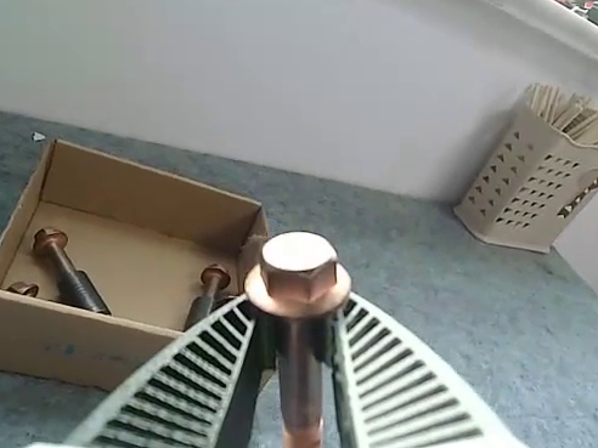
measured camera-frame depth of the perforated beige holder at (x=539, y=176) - 62.9 cm
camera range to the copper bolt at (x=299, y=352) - 11.9 cm
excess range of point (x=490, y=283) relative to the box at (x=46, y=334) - 33.8 cm
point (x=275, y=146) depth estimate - 56.6 cm
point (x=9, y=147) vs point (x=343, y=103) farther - point (x=343, y=103)
